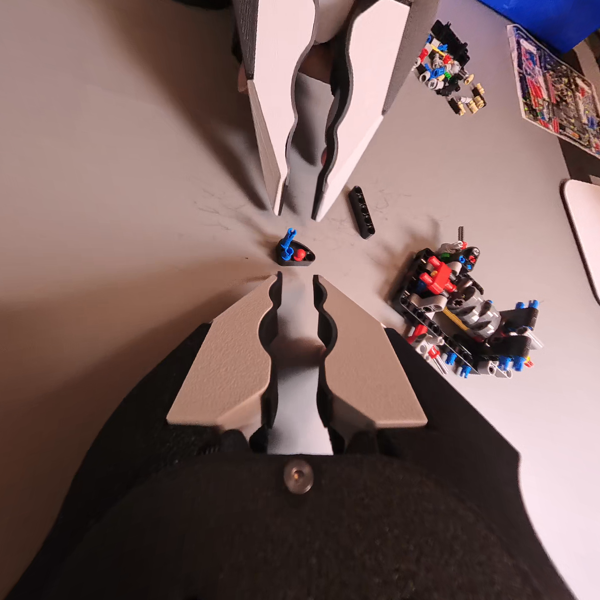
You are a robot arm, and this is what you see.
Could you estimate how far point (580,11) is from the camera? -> 33.9cm
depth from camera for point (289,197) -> 17.4cm
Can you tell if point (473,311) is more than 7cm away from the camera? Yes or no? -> yes
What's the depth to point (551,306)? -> 24.3cm
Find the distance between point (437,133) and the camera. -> 24.5cm
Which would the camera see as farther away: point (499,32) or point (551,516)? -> point (499,32)
